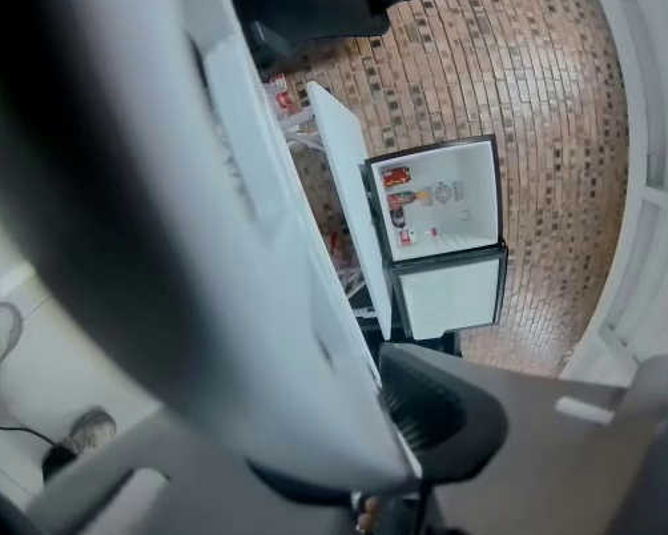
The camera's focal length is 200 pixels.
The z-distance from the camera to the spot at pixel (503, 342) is 122.6 centimeters.
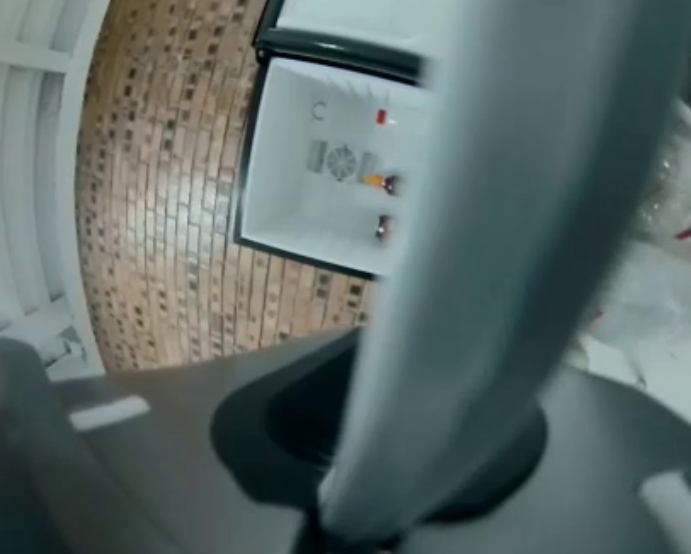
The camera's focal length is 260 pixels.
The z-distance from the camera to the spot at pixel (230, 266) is 95.0 centimeters.
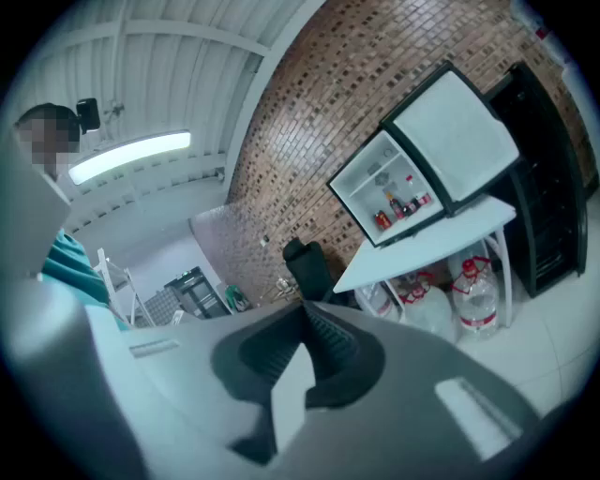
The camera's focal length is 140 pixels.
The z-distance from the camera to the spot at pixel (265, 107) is 103.8 centimeters.
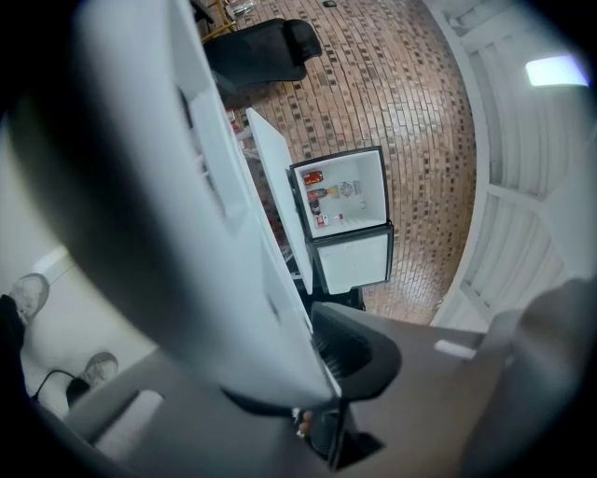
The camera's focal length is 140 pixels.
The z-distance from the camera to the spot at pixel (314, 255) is 72.7 centimeters.
